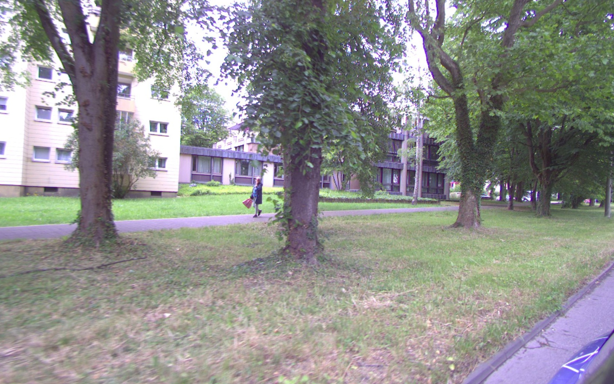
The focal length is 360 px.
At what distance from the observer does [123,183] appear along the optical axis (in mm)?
24583

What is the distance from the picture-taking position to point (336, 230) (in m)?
12.0

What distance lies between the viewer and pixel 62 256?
245 inches

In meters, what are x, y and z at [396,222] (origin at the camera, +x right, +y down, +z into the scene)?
(3.91, 1.27, 15.85)

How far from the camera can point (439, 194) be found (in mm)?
43462

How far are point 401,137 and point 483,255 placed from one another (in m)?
33.4

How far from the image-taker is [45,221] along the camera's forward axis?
10.9 meters

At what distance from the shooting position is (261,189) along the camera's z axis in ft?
50.5

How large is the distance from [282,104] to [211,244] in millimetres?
4733

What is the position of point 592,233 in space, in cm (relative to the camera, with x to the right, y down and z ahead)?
(989, 140, 1290)

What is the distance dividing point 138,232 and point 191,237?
1.53 m

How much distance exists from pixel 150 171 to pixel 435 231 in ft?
59.4

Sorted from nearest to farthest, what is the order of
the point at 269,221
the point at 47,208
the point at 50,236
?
the point at 269,221 < the point at 50,236 < the point at 47,208

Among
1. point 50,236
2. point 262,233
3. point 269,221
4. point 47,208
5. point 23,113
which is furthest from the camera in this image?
point 23,113

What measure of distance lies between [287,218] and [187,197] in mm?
21575

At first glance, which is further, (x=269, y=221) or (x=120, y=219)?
(x=120, y=219)

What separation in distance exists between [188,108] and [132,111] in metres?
15.6

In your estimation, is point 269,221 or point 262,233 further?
point 262,233

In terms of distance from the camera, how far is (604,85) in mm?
12787

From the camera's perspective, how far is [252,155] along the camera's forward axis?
4687 millimetres

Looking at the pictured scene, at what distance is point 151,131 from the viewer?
86.3 ft

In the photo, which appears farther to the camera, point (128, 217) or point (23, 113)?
point (23, 113)

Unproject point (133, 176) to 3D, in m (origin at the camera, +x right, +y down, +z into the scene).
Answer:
(-12.79, -1.11, 25.58)
